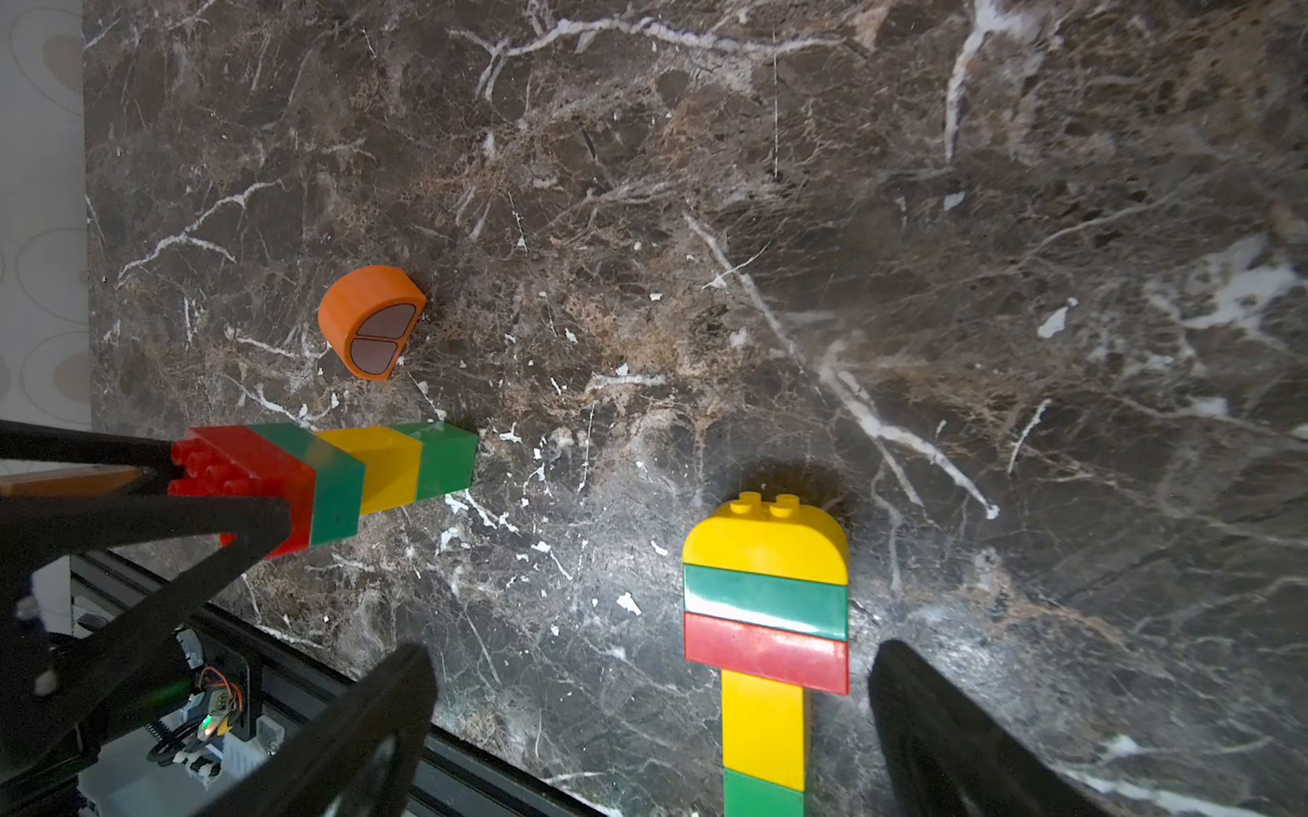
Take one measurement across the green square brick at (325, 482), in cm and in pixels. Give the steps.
Physical span ≈ 5.7 cm
Endpoints: (295, 425), (352, 534)
Span in the image = √((352 − 295)² + (534 − 425)²) = 123 px
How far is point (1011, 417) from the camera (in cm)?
16.9
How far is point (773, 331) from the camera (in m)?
0.203
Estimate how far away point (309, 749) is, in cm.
6.6
